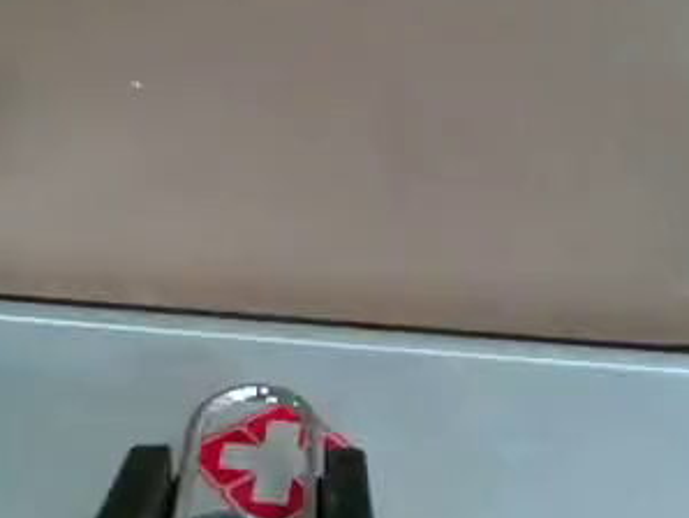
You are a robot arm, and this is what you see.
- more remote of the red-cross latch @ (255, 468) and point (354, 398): point (354, 398)
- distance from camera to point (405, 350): 226mm
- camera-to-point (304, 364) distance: 219mm
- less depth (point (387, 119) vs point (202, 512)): point (202, 512)
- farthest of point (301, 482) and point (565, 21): point (565, 21)
